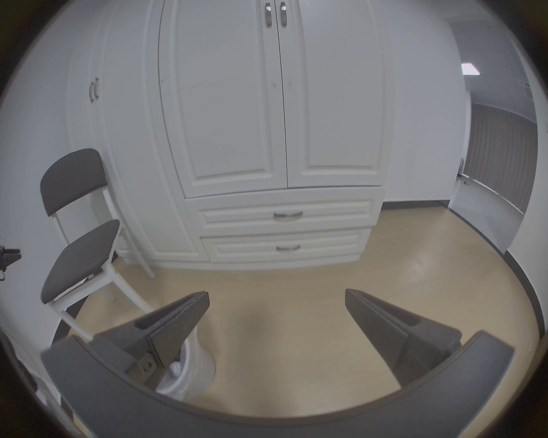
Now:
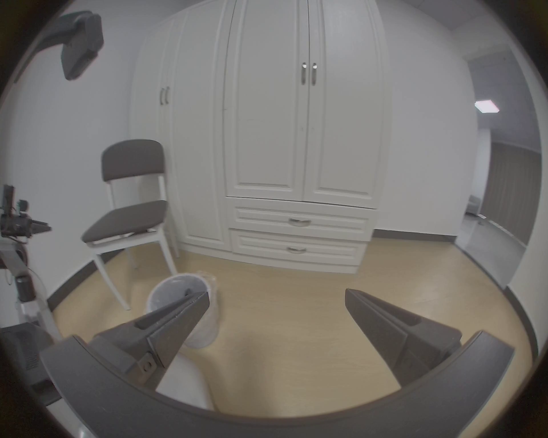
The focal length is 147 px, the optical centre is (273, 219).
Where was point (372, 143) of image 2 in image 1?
[372, 100]
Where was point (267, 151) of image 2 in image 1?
[227, 125]
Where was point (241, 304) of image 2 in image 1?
[234, 328]
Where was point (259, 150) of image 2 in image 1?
[215, 127]
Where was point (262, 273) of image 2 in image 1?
[251, 281]
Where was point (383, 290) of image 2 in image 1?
[391, 274]
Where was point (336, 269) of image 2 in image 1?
[337, 260]
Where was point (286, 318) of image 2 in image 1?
[292, 336]
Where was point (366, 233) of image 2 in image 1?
[372, 217]
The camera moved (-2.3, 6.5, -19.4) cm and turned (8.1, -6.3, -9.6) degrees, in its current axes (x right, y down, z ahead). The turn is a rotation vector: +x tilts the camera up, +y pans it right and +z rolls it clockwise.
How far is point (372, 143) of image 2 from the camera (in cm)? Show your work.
Match in image 1: (372, 100)
Lens distortion: too large to triangulate
Depth by eye ~ 55.0 cm
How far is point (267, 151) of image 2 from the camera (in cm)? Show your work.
Match in image 1: (227, 125)
Lens distortion: too large to triangulate
Depth by eye ~ 64.9 cm
